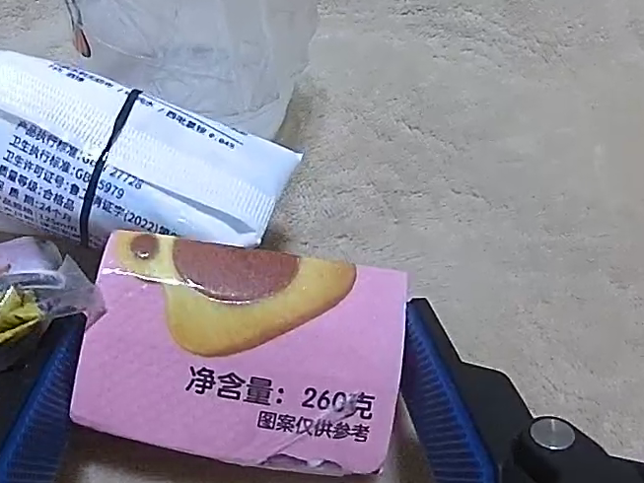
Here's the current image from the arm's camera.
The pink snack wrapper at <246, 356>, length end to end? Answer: Around 2.2 inches
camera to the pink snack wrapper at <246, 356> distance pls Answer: Around 4.1 inches
